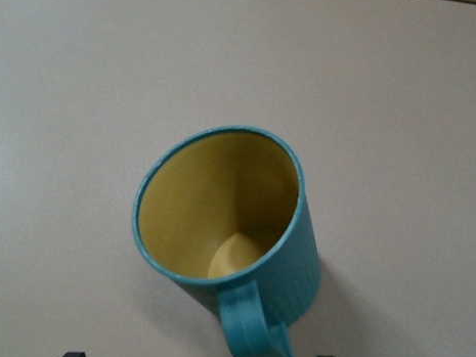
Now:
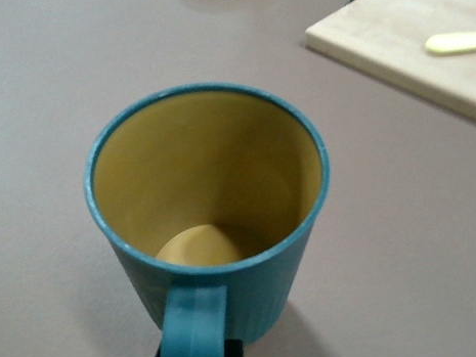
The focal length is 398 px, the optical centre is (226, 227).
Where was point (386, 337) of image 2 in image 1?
[446, 219]
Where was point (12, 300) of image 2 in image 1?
[114, 261]
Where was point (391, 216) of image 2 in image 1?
[430, 116]
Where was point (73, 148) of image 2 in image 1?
[123, 126]
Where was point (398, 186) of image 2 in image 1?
[432, 87]
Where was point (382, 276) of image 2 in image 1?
[432, 170]
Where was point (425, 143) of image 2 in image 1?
[450, 41]
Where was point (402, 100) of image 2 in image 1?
[420, 5]
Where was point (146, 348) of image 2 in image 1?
hidden
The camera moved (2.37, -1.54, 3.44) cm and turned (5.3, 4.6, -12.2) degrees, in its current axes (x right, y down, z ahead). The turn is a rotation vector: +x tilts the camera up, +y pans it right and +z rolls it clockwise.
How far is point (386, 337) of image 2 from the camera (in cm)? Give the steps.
Same point in image 1: (446, 219)
Lens distortion: small
Corrected for the turn = (446, 219) rotated by (-5.3, -4.6, 12.2) degrees = (401, 297)
Shift in y = 297 − 337 = -40 px
Pixels from centre = 297 − 227 = 70 px
Depth = (focal length × move down − pixels from centre × move ahead) / shift = (398 × (-1.54) − 70 × 3.44) / (-40) = (-612.92 − 240.8) / (-40) = -853.72 / (-40) = 21.3 cm
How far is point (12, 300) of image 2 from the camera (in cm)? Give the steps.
Same point in image 1: (114, 261)
Lens distortion: small
Corrected for the turn = (114, 261) rotated by (-5.3, -4.6, 12.2) degrees = (69, 271)
Shift in x = 69 − 12 = 57 px
Pixels from centre = 69 − 226 = -157 px
Depth = (focal length × move right − pixels from centre × move ahead) / shift = (398 × 2.37 − (-157) × 3.44) / 57 = (943.26 − (-540.08)) / 57 = 1483.34 / 57 = 26.0 cm
